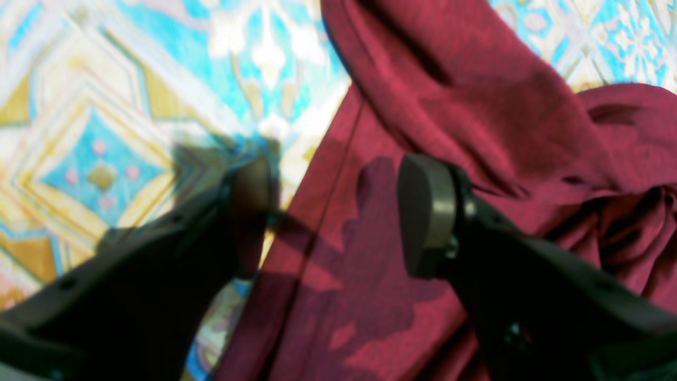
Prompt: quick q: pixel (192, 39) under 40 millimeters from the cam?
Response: no

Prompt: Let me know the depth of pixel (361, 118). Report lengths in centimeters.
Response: 12.7 centimeters

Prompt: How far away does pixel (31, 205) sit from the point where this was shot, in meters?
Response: 0.095 meters

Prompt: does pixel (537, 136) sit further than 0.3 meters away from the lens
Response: no

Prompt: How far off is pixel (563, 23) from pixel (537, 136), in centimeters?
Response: 7.7 centimeters

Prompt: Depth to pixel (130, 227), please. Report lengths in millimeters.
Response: 104 millimeters

